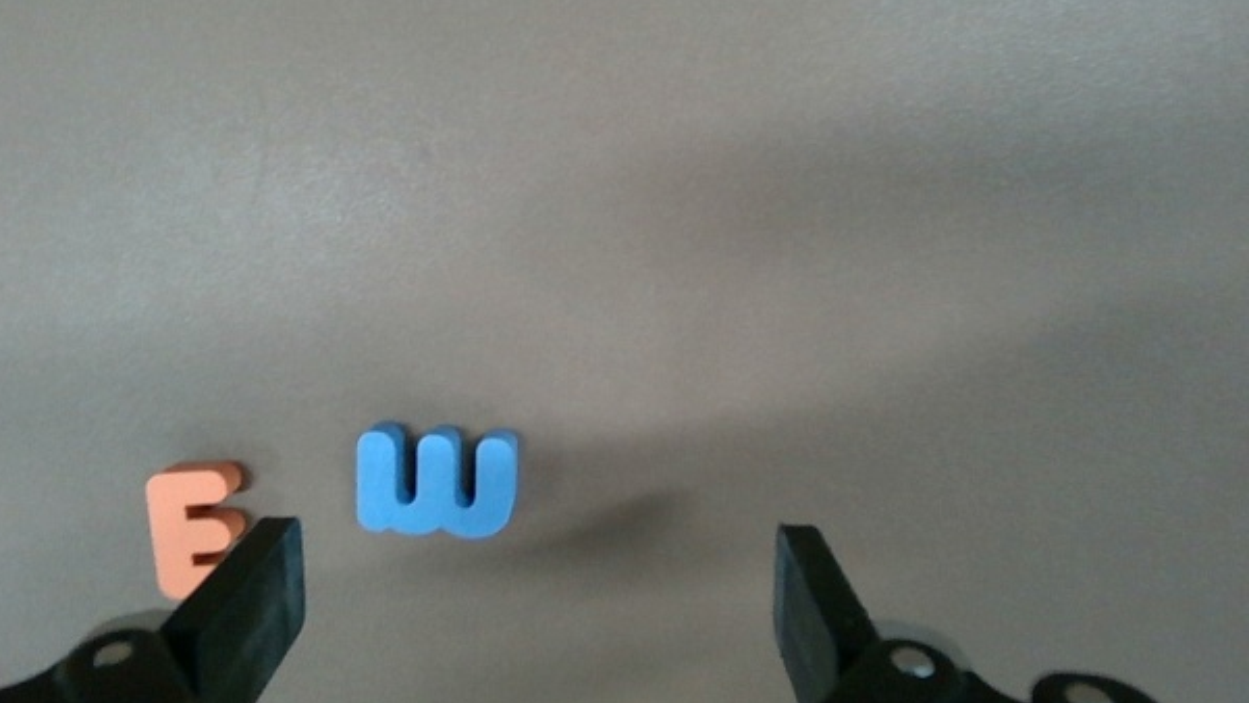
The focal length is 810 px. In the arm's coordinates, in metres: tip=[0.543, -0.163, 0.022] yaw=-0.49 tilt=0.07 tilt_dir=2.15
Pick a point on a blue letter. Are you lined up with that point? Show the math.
Blue letter: at (435, 479)
Where the gripper would land: (554, 511)
Gap right in the image ≈ -0.027 m
Gap up in the image ≈ 0.010 m
Image right, in the arm's axes = (cos(yaw), sin(yaw)) = (cos(-0.49), sin(-0.49)) = (0.882, -0.471)
Image up, in the arm's axes = (-sin(yaw), cos(yaw)) = (0.471, 0.882)
Move = gap right × image right + gap up × image up = -0.027 × (0.882, -0.471) + 0.010 × (0.471, 0.882) = (-0.019, 0.022) m
Goal = tip + move = (0.543, -0.163) + (-0.019, 0.022) = (0.524, -0.141) m
Distance to move = √((-0.019)² + 0.022²) = 0.029 m
Lined up (within 0.02 m)? 0.029 ≥ 0.02, so no
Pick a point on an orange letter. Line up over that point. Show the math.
Orange letter: at (196, 527)
Where the gripper would land: (554, 511)
Gap right in the image ≈ -0.086 m
Gap up in the image ≈ -0.002 m
Image right, in the arm's axes = (cos(yaw), sin(yaw)) = (cos(-0.49), sin(-0.49)) = (0.882, -0.471)
Image up, in the arm's axes = (-sin(yaw), cos(yaw)) = (0.471, 0.882)
Move = gap right × image right + gap up × image up = -0.086 × (0.882, -0.471) + (-0.002) × (0.471, 0.882) = (-0.077, 0.039) m
Goal = tip + move = (0.543, -0.163) + (-0.077, 0.039) = (0.466, -0.124) m
Distance to move = √((-0.077)² + 0.039²) = 0.086 m
Already lined up (within 0.02 m)? 0.086 ≥ 0.02, so no
